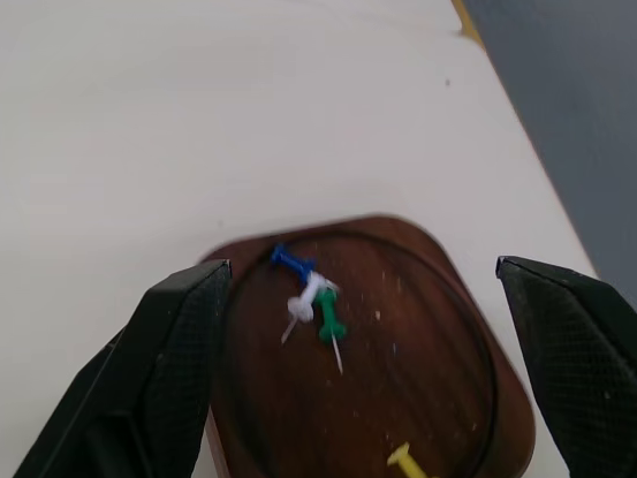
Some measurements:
What's the distance to the point at (446, 265) from the camera position, in inches?
Approximately 6.8 in.
Would you say the point at (309, 391) or the point at (292, 271) is farther from the camera?
The point at (292, 271).
From where this photo was taken, how far away is the point at (606, 309), in inches?
Approximately 2.8 in.
Tell me the distance from the viewpoint to the point at (576, 404). (in inches)
Approximately 2.8 in.
Does the point at (569, 226) or the point at (364, 228) sit farther from the camera?
The point at (569, 226).
How far off is the point at (364, 228) from the point at (446, 265), in inches?
Approximately 1.4 in.
What's the length of the vector from the point at (576, 404) to the point at (292, 271), in inches?
Approximately 3.8 in.
